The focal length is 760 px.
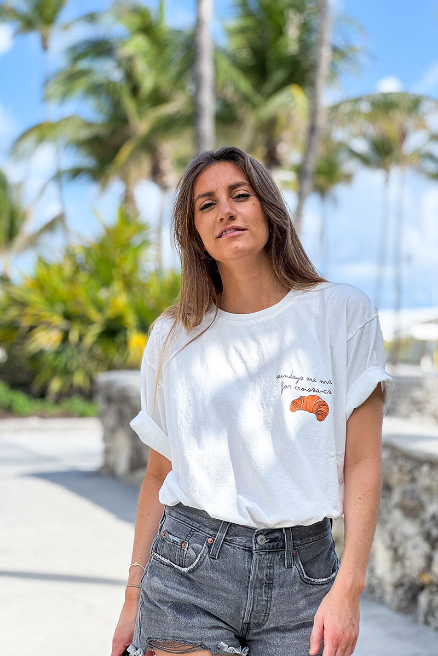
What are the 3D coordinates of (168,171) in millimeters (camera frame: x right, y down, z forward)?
(-1741, -5373, 26188)

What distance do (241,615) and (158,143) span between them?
2432cm

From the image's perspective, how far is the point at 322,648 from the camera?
157 centimetres

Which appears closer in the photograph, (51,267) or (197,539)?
(197,539)

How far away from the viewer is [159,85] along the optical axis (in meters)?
24.2

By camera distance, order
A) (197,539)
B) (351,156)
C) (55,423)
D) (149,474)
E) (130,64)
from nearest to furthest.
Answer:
(197,539) → (149,474) → (55,423) → (130,64) → (351,156)

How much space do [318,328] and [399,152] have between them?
43876 mm

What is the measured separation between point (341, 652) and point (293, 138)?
19.2 metres

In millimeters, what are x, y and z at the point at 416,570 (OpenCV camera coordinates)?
(988, 1215, 3803)

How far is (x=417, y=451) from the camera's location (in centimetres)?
382

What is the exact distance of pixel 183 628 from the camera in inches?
64.1

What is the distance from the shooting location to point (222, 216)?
5.94ft

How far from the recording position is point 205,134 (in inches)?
391

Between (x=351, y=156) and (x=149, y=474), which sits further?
(x=351, y=156)

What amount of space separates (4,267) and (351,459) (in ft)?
127

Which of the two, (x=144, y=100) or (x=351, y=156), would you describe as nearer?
(x=144, y=100)

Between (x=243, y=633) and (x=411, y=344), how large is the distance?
53862 mm

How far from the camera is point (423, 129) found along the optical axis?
39188 mm

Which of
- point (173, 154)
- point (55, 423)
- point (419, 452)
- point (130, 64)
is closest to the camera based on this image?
point (419, 452)

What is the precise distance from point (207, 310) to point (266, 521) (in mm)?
548

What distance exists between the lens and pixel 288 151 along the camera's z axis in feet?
64.4

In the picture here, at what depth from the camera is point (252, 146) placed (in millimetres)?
20906

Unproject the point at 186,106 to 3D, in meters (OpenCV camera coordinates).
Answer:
(-0.81, -5.61, 19.30)
